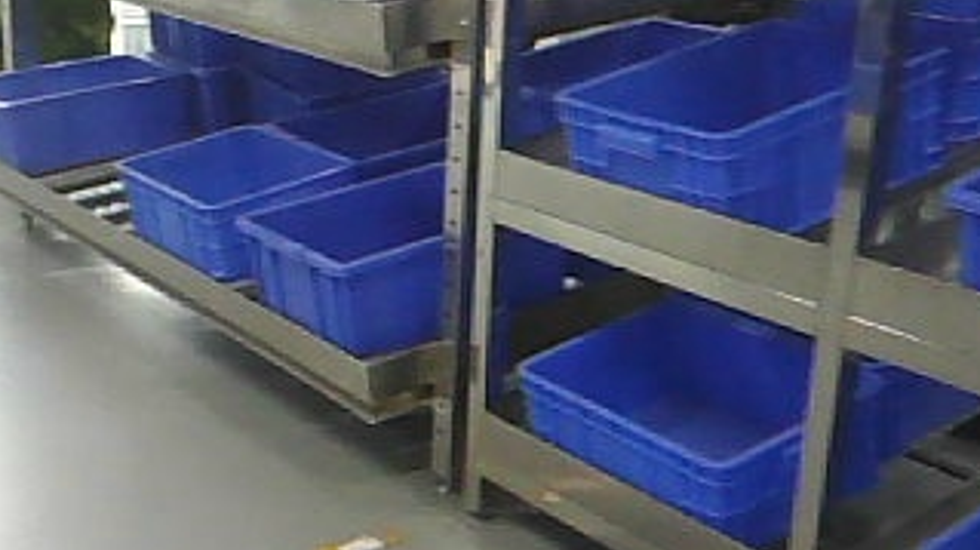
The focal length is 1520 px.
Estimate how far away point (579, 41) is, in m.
2.145
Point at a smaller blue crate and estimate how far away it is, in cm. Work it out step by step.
Pixel: (173, 213)
Edges: (140, 231), (350, 171)
Size in pixels = sqrt((350 - 140)**2 + (231 - 171)**2) = 218 px
Actual size ~ 40.7 cm
Depth = focal length * actual size / size in pixels = 1520 * 40.7 / 218 = 283.8 cm
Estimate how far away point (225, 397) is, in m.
2.645
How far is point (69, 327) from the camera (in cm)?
296.6
